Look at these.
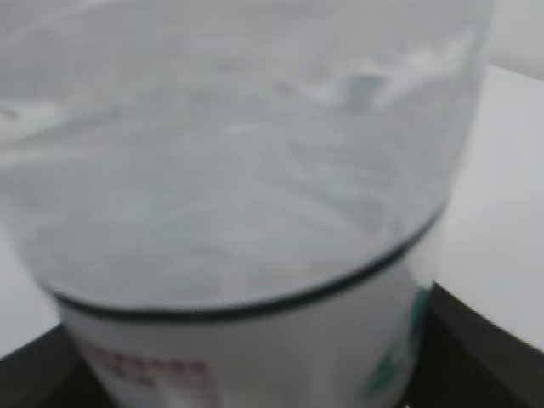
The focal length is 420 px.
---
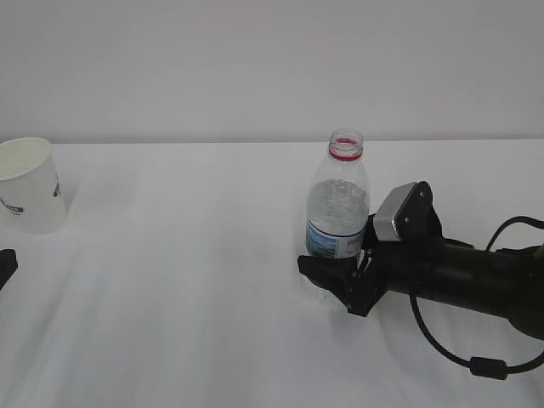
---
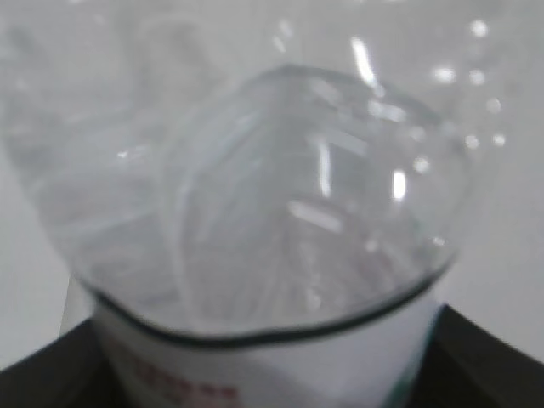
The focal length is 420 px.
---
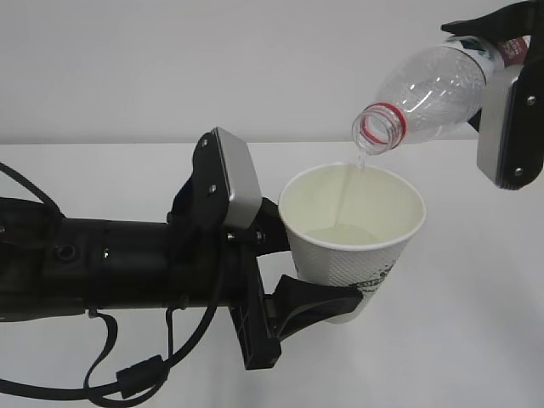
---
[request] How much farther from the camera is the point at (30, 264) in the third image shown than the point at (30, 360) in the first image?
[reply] 322 millimetres
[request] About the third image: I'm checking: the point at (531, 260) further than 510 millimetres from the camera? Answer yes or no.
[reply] no
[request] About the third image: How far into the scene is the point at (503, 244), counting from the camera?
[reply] about 343 millimetres
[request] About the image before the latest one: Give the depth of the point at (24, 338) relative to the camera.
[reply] about 387 millimetres
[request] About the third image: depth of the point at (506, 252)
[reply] about 341 millimetres
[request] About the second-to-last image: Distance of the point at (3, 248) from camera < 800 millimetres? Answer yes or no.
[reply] yes
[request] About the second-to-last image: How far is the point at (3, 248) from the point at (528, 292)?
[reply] about 431 millimetres
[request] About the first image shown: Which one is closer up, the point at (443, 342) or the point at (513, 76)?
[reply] the point at (443, 342)
